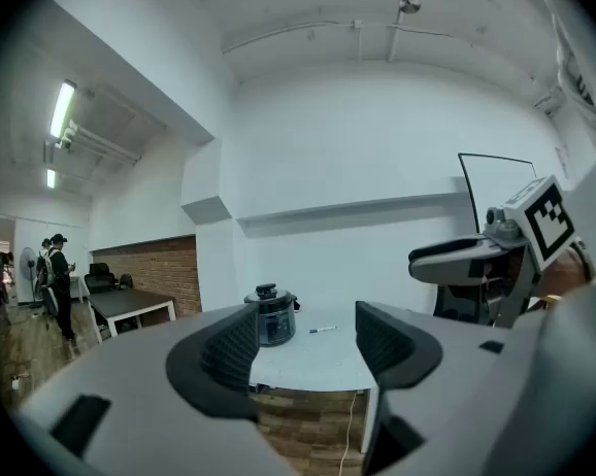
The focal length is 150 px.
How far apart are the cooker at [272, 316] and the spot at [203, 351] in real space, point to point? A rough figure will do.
Around 677 millimetres.
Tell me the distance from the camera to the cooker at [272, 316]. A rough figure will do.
Around 645 millimetres.
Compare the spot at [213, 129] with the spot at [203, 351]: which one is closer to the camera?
The spot at [203, 351].
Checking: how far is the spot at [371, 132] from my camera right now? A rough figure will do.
Around 917 millimetres.
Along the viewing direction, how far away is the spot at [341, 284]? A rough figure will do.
Around 1087 millimetres.
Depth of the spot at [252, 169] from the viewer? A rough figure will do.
Around 1113 millimetres.
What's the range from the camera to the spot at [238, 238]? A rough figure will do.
Around 1144 millimetres.
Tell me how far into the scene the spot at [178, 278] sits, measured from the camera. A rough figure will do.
Around 1441 millimetres.
